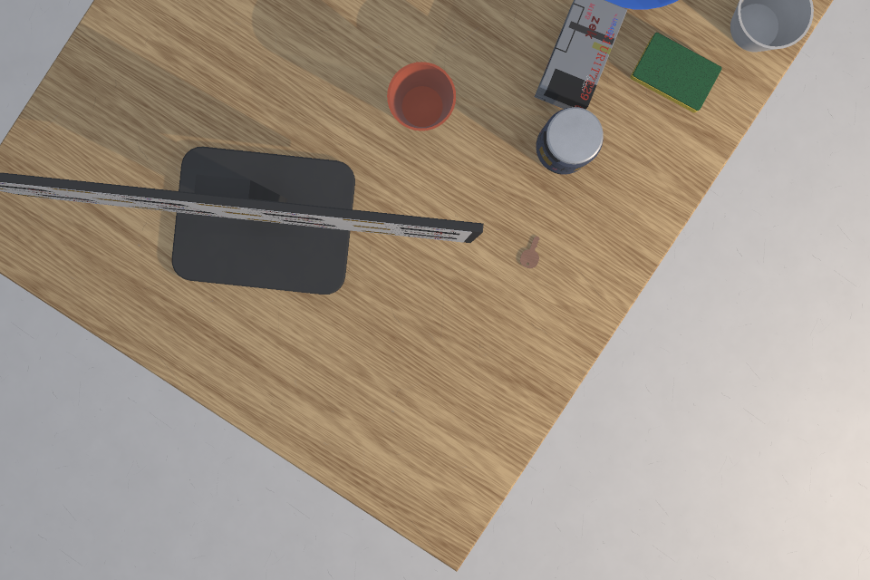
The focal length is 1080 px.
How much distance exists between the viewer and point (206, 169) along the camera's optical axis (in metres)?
1.353

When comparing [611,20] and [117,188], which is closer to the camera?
[117,188]

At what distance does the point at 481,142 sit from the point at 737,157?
943 mm

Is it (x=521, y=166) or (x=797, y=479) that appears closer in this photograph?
(x=521, y=166)

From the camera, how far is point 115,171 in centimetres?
136.3

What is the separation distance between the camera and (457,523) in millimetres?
1370

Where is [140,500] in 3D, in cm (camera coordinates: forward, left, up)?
(214.2, 58.7, -42.0)

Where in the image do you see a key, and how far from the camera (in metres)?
(530,255), 1.362 metres

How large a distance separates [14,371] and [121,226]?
921mm

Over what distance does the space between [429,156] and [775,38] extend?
461 millimetres

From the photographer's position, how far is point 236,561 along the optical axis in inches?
84.39

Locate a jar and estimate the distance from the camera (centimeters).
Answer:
(569, 140), 124.5 centimeters

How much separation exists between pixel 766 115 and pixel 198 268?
1270mm

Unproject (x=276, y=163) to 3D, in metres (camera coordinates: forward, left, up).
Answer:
(1.353, 0.199, 0.159)

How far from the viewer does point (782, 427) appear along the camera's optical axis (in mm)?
2139

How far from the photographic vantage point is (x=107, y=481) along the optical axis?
214.1 cm

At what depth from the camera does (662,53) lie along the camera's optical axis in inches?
52.60

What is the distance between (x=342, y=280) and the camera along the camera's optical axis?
135.5cm
